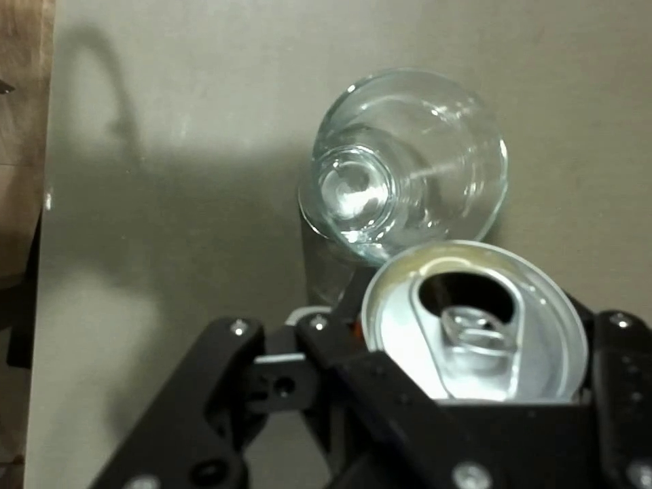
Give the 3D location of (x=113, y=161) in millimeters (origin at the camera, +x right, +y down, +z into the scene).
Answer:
(-131, -51, 315)

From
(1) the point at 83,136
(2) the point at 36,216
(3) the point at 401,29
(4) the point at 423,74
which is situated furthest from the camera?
(2) the point at 36,216

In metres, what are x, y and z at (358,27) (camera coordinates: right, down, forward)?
(0.022, -0.144, 0.330)

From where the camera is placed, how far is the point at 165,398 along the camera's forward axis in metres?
0.093

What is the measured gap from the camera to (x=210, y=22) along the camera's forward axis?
1.045 ft

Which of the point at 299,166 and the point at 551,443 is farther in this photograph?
the point at 299,166

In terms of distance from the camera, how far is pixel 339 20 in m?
0.328

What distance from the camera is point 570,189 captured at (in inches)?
13.86

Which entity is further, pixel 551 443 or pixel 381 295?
pixel 381 295

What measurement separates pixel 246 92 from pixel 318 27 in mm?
64

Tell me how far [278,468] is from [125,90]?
10.33 inches

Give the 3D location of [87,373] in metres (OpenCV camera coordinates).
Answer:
(-0.148, 0.081, 0.318)

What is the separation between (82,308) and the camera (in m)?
0.316

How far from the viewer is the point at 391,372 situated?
0.094m

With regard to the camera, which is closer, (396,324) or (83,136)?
(396,324)

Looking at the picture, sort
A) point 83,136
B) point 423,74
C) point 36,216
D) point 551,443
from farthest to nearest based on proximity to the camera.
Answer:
1. point 36,216
2. point 83,136
3. point 423,74
4. point 551,443

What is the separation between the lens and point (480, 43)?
13.39 inches

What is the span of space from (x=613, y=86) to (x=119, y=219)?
0.353 meters

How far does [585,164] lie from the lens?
0.353 metres

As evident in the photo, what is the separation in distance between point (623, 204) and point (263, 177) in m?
0.262

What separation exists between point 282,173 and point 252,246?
2.04 inches

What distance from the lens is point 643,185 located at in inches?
14.12

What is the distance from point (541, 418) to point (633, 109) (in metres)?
0.350
